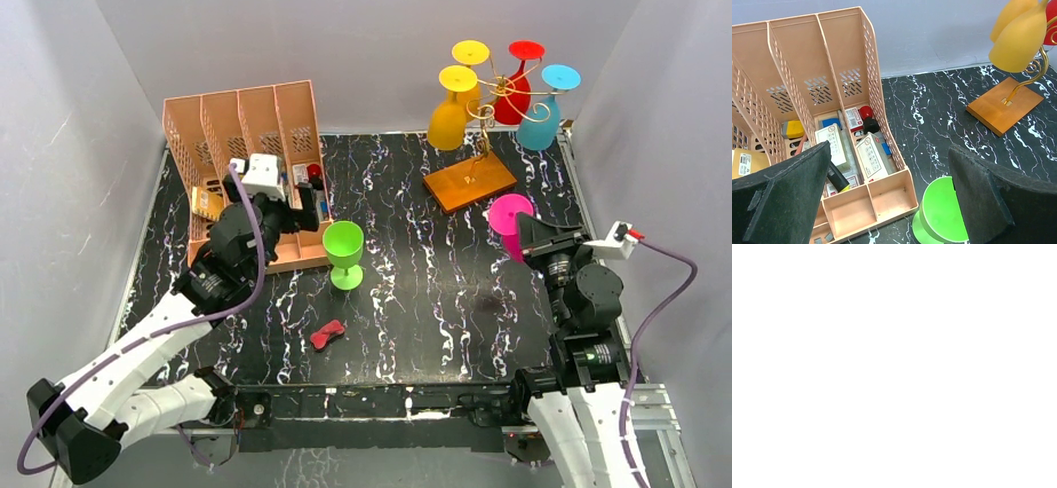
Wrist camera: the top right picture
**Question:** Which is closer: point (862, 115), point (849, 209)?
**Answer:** Point (849, 209).

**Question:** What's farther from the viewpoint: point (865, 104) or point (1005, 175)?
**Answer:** Point (865, 104).

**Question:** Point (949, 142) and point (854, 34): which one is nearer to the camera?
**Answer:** Point (854, 34).

